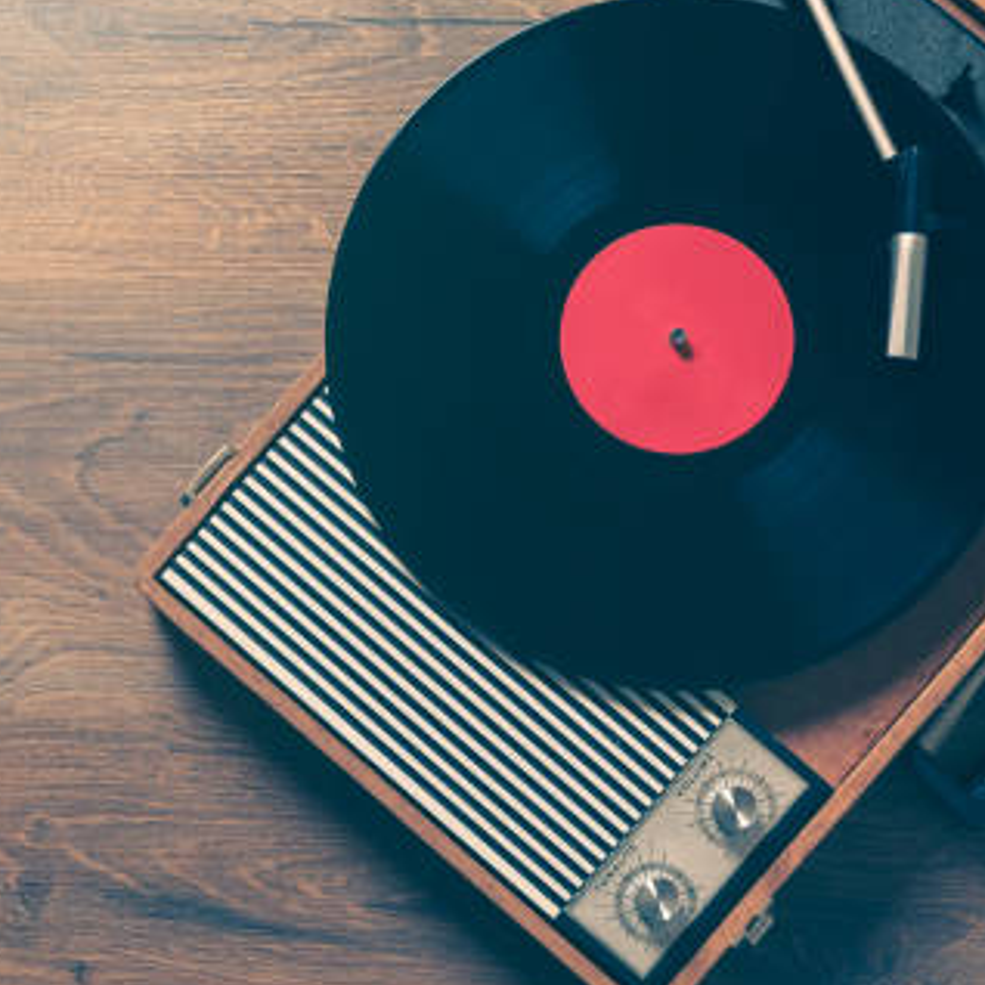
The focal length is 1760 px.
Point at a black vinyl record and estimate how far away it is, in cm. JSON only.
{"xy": [525, 407], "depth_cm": 74.6}
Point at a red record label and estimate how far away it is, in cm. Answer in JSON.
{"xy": [676, 339], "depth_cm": 75.0}
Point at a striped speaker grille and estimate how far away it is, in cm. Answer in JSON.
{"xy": [429, 673], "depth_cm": 75.6}
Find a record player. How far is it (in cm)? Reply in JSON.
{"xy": [717, 425], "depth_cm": 75.0}
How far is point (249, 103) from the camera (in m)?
0.955
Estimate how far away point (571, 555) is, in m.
0.733
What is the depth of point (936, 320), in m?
0.723
